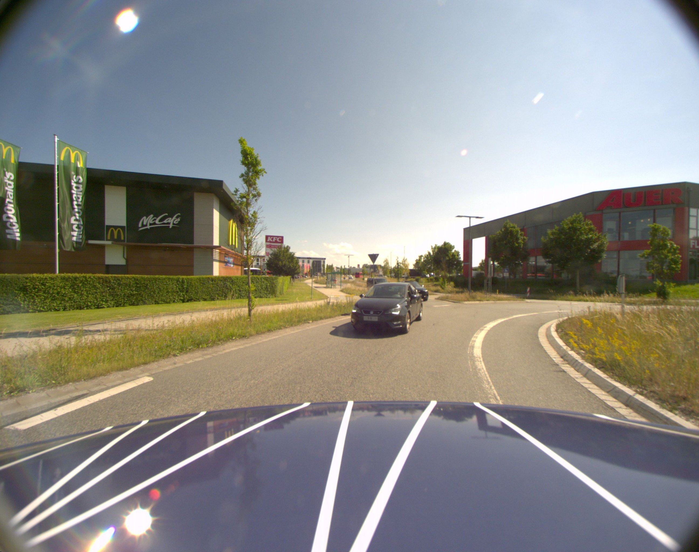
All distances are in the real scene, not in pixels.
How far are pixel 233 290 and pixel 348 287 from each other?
49.9ft

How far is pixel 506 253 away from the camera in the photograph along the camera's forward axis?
1404 inches

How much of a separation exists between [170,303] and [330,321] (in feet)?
33.4

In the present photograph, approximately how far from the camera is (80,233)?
16069 millimetres

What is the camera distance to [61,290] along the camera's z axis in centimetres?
1054

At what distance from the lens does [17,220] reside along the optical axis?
1545 cm

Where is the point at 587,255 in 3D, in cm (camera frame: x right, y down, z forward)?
(2333, -225, 2423)

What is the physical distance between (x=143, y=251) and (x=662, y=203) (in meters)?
52.0

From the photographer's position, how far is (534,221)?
36.8 meters

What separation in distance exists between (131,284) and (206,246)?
9217 millimetres

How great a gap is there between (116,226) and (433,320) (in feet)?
81.2

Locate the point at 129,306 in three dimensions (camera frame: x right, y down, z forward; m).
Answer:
(-11.20, 1.40, 12.42)

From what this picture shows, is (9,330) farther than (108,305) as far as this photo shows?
No

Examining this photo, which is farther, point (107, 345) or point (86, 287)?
point (86, 287)

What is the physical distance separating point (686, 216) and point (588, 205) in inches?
325

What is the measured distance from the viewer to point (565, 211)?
3265cm

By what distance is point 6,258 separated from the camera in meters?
18.1

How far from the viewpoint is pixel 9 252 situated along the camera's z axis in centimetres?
1809

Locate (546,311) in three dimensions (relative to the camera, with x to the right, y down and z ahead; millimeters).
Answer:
(10489, 1754, 13178)

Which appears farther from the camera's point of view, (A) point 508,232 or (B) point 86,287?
(A) point 508,232

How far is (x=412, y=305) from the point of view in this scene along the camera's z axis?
7773mm

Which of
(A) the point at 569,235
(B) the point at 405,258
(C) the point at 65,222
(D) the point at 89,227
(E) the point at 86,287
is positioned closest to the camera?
(E) the point at 86,287

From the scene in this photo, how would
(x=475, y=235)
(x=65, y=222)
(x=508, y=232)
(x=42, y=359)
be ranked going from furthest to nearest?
(x=475, y=235), (x=508, y=232), (x=65, y=222), (x=42, y=359)
